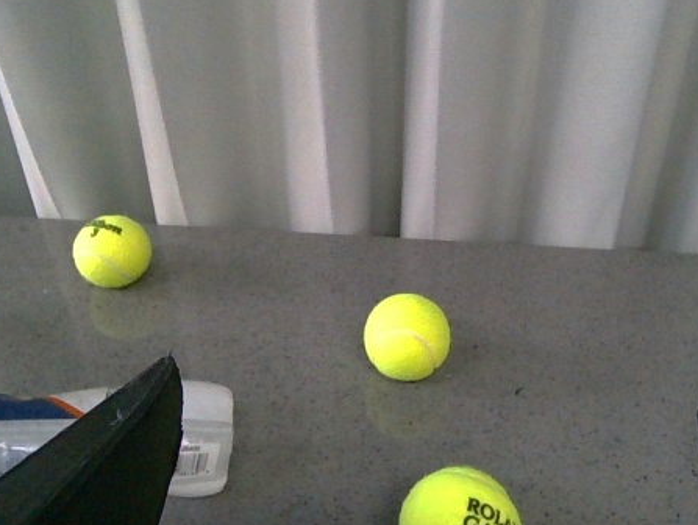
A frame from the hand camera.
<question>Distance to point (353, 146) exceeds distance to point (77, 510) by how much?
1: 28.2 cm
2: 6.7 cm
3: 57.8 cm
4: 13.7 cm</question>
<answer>3: 57.8 cm</answer>
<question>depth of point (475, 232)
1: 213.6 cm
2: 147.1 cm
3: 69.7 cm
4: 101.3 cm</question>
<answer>3: 69.7 cm</answer>
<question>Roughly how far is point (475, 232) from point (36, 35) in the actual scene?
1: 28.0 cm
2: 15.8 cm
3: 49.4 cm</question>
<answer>3: 49.4 cm</answer>
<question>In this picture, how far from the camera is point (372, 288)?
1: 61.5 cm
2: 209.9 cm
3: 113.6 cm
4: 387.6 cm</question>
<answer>1: 61.5 cm</answer>
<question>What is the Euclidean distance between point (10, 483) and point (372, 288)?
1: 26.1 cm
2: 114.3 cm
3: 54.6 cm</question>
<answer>3: 54.6 cm</answer>
